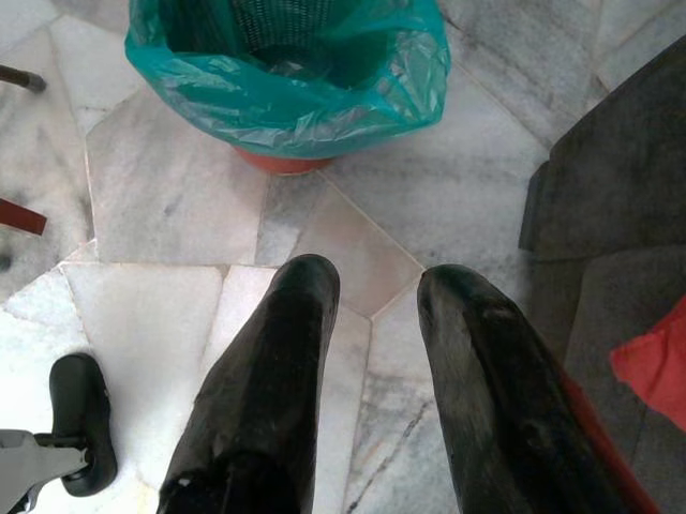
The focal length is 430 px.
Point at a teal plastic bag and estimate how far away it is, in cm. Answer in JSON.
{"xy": [234, 88], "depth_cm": 39.6}
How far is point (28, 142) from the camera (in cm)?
64.0
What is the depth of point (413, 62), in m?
0.403
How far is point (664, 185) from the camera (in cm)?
39.3
